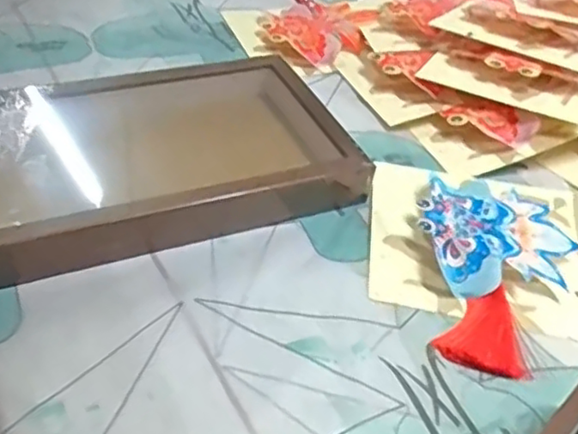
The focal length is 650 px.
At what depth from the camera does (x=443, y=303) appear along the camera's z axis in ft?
1.731

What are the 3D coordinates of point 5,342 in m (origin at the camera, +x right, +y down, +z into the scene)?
(-0.199, 0.088, 0.447)

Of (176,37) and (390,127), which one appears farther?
(176,37)

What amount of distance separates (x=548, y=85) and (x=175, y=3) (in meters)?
0.472

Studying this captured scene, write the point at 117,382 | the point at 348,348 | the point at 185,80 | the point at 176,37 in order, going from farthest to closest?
the point at 176,37 > the point at 185,80 > the point at 348,348 > the point at 117,382

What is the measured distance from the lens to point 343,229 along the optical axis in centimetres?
57.6

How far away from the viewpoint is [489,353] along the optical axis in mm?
491

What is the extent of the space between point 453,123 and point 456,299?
233 millimetres

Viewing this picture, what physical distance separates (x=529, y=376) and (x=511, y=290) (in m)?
0.079

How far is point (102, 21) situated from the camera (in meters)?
0.791

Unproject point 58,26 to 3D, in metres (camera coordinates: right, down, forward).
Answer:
(-0.281, -0.232, 0.763)

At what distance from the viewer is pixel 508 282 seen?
54.8 cm

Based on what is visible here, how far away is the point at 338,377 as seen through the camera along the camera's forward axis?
466 millimetres

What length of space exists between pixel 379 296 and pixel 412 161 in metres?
0.189

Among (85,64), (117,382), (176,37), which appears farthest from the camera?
(176,37)

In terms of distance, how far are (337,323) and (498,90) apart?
349mm

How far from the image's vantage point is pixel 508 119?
2.240 feet

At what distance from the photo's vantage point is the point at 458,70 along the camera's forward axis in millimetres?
731

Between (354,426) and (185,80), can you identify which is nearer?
(354,426)

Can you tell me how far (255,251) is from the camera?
1.772 ft

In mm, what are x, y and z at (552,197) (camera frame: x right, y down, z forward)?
(250, -20, 637)

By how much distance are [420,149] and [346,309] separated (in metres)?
0.239
